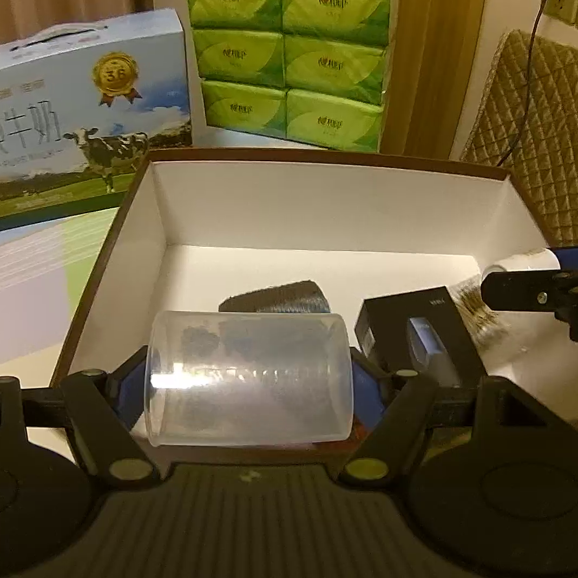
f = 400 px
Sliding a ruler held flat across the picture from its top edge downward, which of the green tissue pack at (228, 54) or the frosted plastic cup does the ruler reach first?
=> The green tissue pack.
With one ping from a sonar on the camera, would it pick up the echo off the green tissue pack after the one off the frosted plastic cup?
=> Yes.
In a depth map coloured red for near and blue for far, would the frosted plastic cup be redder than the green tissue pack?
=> Yes.
